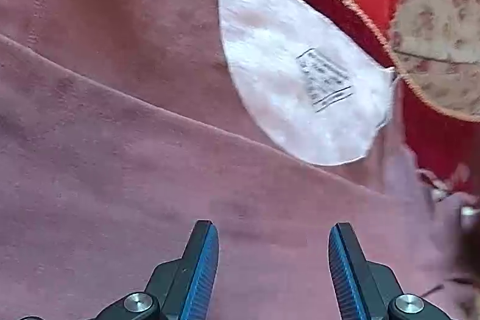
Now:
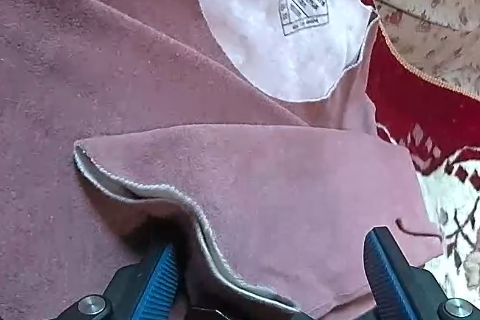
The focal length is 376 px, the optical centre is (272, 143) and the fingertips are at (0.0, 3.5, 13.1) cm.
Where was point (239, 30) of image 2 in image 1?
[279, 116]
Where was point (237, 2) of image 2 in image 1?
[274, 94]
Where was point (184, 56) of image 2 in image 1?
[239, 144]
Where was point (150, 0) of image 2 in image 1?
[205, 105]
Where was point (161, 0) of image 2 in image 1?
[214, 104]
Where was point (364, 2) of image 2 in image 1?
[384, 66]
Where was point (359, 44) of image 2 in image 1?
[386, 104]
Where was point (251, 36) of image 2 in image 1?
[289, 119]
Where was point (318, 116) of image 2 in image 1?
[359, 173]
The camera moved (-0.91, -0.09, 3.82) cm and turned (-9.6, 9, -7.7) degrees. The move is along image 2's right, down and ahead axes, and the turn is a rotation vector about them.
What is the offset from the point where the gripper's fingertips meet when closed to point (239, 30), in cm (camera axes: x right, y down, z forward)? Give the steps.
Same point in image 1: (279, 116)
Lens distortion: too large to triangulate
Estimated depth ~ 15.7 cm
Right of the camera ~ -1.4 cm
Down from the camera ~ -4.9 cm
From the fingertips = (right, down, depth) - fingertips = (-1.4, -4.9, 15.7) - (0.0, 3.5, 13.1) = (-1.4, -8.4, 2.6) cm
Between the fingers? no
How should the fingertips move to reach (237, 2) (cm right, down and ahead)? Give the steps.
Same point in image 1: (274, 94)
Lens distortion: too large to triangulate
Estimated depth ~ 14.9 cm
Right of the camera ~ -1.4 cm
Down from the camera ~ -5.9 cm
From the fingertips = (right, down, depth) - fingertips = (-1.4, -5.9, 14.9) - (0.0, 3.5, 13.1) = (-1.4, -9.4, 1.8) cm
Between the fingers? no
